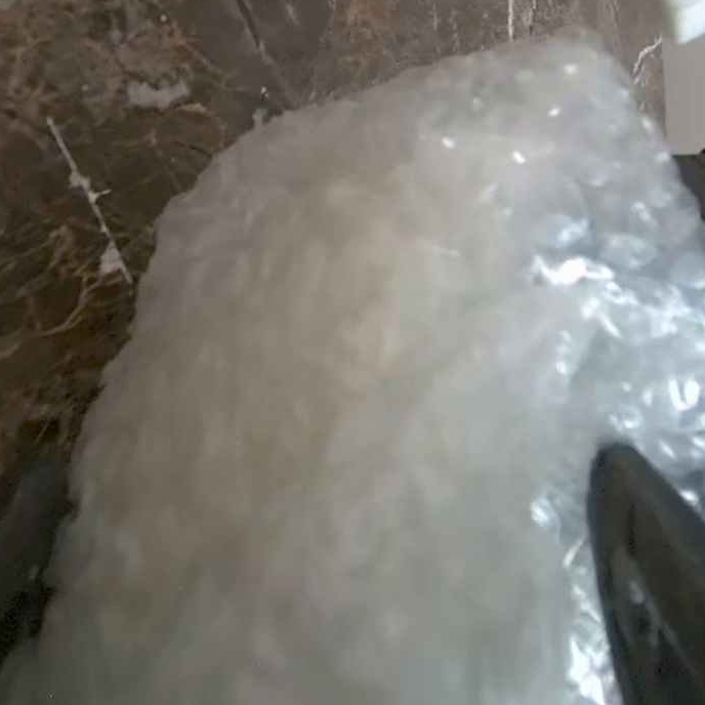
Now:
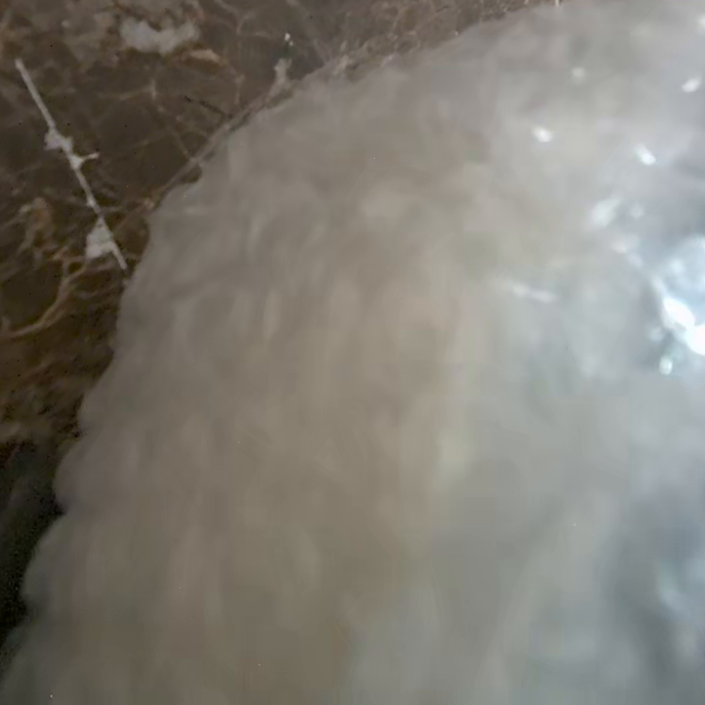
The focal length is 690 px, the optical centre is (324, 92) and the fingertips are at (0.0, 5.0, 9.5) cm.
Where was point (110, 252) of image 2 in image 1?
[119, 269]
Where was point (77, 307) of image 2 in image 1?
[92, 313]
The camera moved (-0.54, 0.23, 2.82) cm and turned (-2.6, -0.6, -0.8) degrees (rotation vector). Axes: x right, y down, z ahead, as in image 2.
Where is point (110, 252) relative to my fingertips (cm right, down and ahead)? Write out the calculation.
Same point in image 1: (119, 269)
Lens distortion: small, but non-square pixels can throw off triangulation
Depth ≈ 10.8 cm
Right of the camera = (x − centre x) × depth / focal length = (110 − 324) × 10.8 / 690 = -3.3 cm
Down from the camera = (y − centre y) × depth / focal length = (252 − 92) × 10.8 / 690 = 2.5 cm
From the fingertips = (right, down, depth) − fingertips = (-3.3, 2.5, 10.8) − (0.0, 5.0, 9.5) = (-3.3, -2.5, 1.3) cm
Is that point where the fingertips would close? no
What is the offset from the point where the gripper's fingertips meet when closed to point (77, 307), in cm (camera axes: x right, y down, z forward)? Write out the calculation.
Same point in image 1: (92, 313)
Lens distortion: small, but non-square pixels can throw off triangulation
Depth ≈ 10.3 cm
Right of the camera ≈ -3.7 cm
Down from the camera ≈ 3.0 cm
From the fingertips = (right, down, depth) − fingertips = (-3.7, 3.0, 10.3) − (0.0, 5.0, 9.5) = (-3.7, -2.0, 0.8) cm
Is that point where the fingertips would close? no
